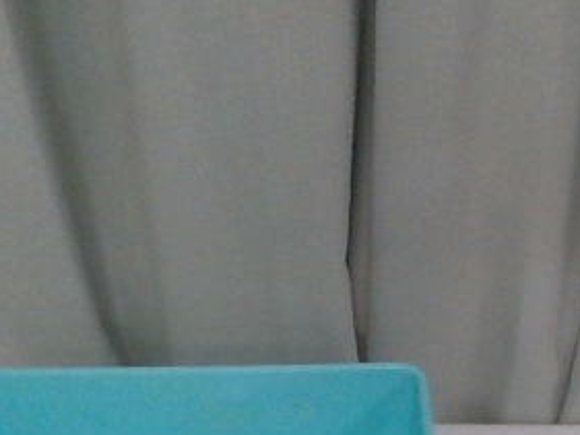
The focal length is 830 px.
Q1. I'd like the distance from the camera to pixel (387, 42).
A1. It's 15.3 inches away.

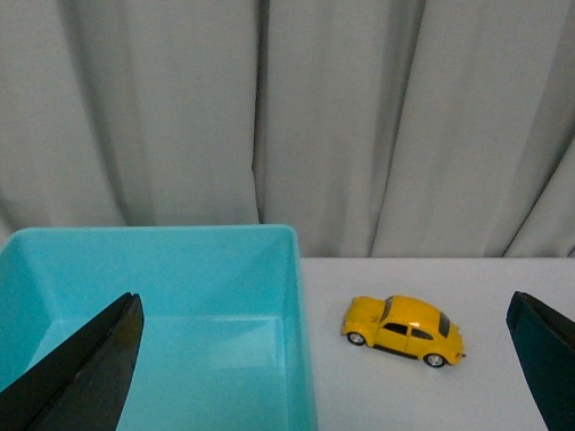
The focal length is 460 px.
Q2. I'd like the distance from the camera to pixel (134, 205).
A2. It's 19.1 inches away.

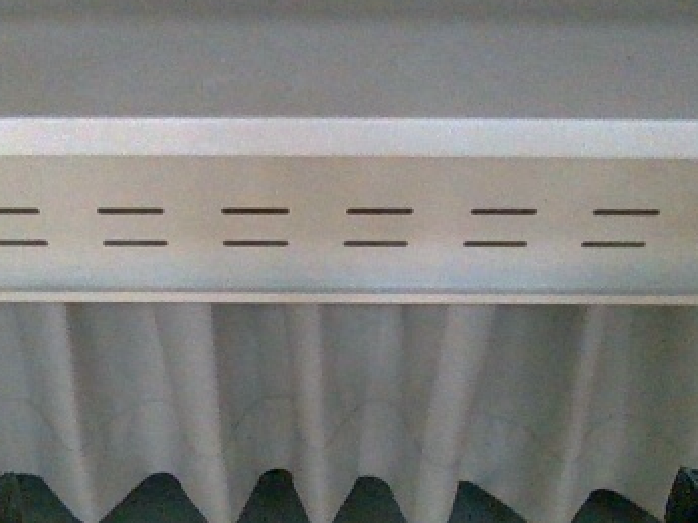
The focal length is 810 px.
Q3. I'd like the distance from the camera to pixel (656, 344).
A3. It's 28.0 inches away.

